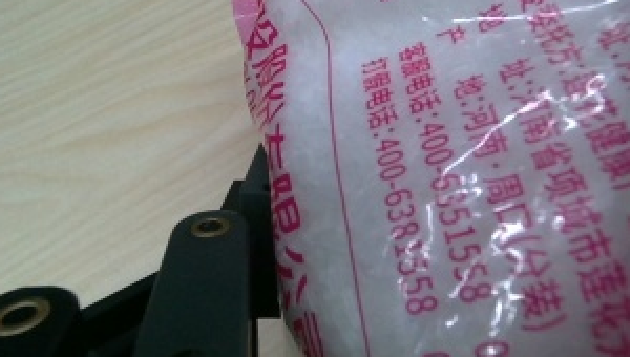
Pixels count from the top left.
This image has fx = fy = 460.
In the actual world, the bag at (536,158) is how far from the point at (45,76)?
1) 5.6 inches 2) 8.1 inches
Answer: 2) 8.1 inches
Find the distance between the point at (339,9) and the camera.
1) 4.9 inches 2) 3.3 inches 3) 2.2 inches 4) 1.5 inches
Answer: 2) 3.3 inches
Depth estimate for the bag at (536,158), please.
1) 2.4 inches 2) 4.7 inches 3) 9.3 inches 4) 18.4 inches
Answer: 1) 2.4 inches
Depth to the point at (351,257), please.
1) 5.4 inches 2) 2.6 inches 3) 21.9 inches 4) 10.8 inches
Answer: 2) 2.6 inches
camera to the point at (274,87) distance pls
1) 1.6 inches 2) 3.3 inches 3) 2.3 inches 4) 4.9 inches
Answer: 2) 3.3 inches
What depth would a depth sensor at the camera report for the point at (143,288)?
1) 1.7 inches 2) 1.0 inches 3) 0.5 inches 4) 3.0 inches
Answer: 4) 3.0 inches
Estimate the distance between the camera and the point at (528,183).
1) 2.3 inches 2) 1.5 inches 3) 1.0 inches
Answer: 1) 2.3 inches
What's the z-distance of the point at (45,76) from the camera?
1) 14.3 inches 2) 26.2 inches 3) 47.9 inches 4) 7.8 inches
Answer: 4) 7.8 inches
